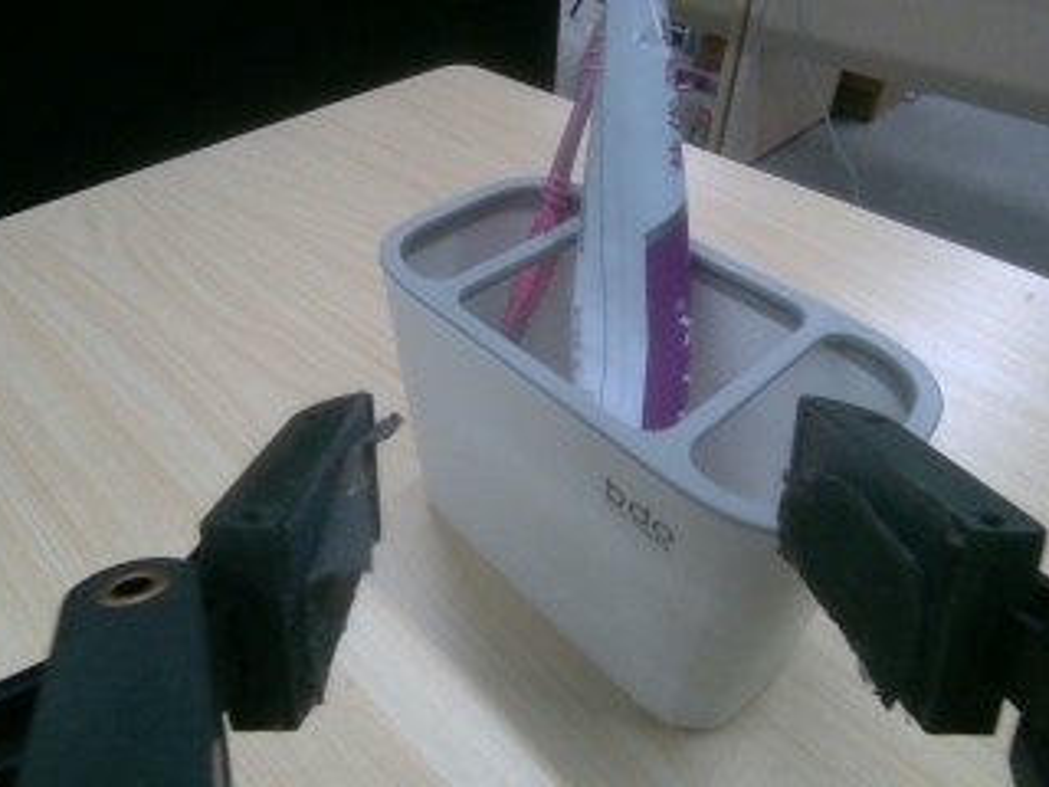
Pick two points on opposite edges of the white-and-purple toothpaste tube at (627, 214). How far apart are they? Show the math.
Real size ≈ 2.9 cm
Edges: (585, 214), (686, 214)
Size in the image = 686 − 585 = 101 px
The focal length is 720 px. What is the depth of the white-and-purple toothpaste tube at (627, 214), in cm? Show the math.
Distance from the camera = focal length × real size / size in the image = 720 × 2.9 / 101 = 20.7 cm
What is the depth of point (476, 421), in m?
0.20
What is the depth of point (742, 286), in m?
0.20
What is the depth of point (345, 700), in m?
0.23
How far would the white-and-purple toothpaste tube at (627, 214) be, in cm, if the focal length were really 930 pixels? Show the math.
Distance from the camera = focal length × real size / size in the image = 930 × 2.9 / 101 = 26.7 cm
